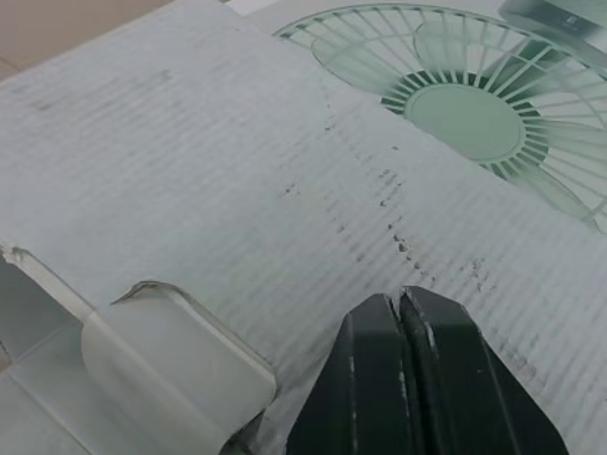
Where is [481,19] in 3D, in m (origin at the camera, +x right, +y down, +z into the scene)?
(0.055, -0.064, 0.182)

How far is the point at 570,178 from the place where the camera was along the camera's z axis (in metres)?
0.13

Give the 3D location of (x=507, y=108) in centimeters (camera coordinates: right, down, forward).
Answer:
(5.3, -3.1, 15.1)

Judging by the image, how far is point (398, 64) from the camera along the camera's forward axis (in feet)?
0.53

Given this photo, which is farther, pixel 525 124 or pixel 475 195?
pixel 525 124

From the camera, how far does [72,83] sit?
0.452 ft

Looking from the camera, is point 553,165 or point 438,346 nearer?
point 438,346

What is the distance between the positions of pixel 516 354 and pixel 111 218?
0.08 m

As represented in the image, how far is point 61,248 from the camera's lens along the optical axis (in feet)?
0.35

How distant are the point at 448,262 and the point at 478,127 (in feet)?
0.15

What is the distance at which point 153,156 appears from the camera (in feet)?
0.41

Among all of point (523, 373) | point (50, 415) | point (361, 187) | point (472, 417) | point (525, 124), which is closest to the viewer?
point (472, 417)

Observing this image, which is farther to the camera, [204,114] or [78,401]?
[78,401]

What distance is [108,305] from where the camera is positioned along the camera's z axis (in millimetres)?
100

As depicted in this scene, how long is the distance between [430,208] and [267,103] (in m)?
0.05

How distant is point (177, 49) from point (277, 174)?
50mm

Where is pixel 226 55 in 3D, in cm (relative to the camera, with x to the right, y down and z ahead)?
(-1.9, -4.3, 15.3)

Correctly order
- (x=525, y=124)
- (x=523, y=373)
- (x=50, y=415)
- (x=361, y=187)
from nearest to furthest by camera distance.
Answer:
(x=523, y=373), (x=361, y=187), (x=525, y=124), (x=50, y=415)

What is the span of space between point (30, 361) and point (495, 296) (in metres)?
0.14

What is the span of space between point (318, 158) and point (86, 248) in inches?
2.02

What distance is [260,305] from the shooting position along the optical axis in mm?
103

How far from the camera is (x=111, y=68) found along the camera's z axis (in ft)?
0.47

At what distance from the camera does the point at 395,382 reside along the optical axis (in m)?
0.07
